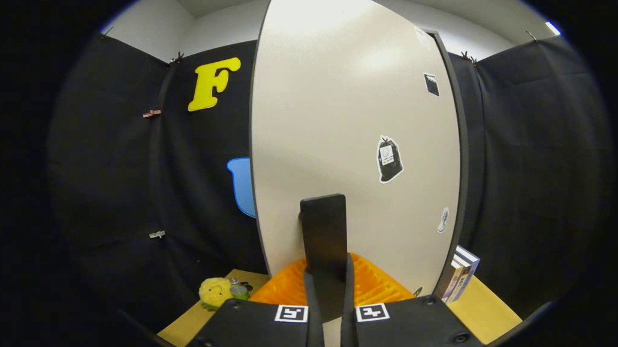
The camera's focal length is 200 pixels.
- Is the yellow plush toy at [215, 292] in front of the spot at [229, 124], as seen from the camera?
- yes
- Give me the depth of the spot at [215, 82]. I need it in inches. A rough figure will do. Reply in plain English.
- The photo places the spot at [215, 82] at a depth of 33in.
- How far back from the lens is the spot at [210, 78] in inches? A rough figure will do. Reply in plain English.
- Seen from the camera, the spot at [210, 78] lies at a depth of 33in.
- How far away does the spot at [239, 261] sit from the point where this was shot in inches? A rough figure will do. Reply in plain English.
- In camera coordinates, the spot at [239, 261] has a depth of 33in.
- how far is the yellow plush toy at [215, 292] from the spot at [466, 49] in real life
I need it in inches. A rough figure will do. Reply in plain English.
- Taking depth into account, the spot at [466, 49] and the yellow plush toy at [215, 292] are 75in apart.
